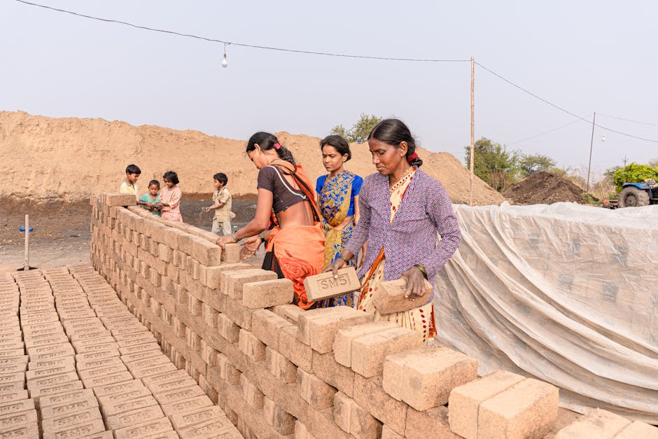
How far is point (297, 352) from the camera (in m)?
2.252
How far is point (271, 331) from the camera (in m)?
2.529
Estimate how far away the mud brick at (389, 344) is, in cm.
174.7
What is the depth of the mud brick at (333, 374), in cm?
197.9
